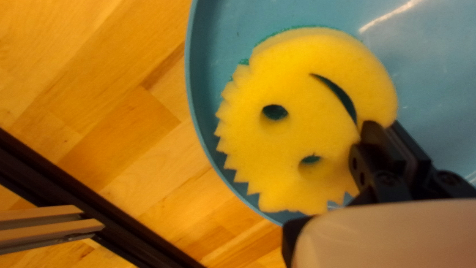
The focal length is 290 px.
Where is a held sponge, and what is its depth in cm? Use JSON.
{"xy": [297, 127], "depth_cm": 15.2}
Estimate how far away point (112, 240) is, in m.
0.224
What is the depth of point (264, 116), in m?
0.158
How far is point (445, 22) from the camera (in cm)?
16.7
